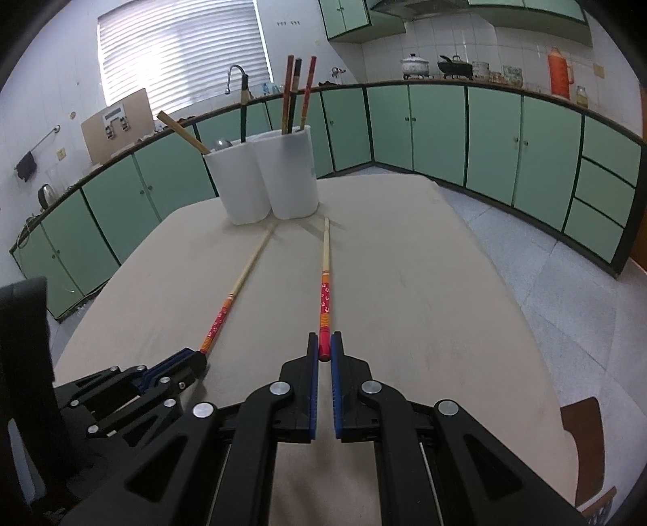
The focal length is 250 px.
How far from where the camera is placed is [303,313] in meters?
0.205

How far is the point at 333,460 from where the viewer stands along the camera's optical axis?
112 millimetres

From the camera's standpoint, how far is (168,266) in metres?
0.314

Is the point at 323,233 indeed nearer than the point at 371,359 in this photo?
No

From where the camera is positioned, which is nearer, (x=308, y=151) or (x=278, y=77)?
(x=308, y=151)

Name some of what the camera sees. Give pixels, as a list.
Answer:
- wooden chair (582, 445)

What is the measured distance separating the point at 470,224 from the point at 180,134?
1.334m

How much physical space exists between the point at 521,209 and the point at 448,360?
1.499 meters

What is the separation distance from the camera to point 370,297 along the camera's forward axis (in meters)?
0.207

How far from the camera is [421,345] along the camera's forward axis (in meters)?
0.162

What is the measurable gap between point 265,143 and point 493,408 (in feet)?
1.116

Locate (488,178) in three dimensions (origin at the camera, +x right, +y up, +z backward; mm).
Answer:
(1014, 596, -1191)

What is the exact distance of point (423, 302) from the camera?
0.190 m

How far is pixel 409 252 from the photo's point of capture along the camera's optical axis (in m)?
0.243

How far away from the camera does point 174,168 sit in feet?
4.124

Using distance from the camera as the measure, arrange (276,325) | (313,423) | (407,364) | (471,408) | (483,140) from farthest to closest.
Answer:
1. (483,140)
2. (276,325)
3. (407,364)
4. (471,408)
5. (313,423)

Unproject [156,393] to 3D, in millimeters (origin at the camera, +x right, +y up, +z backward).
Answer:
(-96, -67, -108)

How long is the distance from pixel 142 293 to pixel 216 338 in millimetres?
175
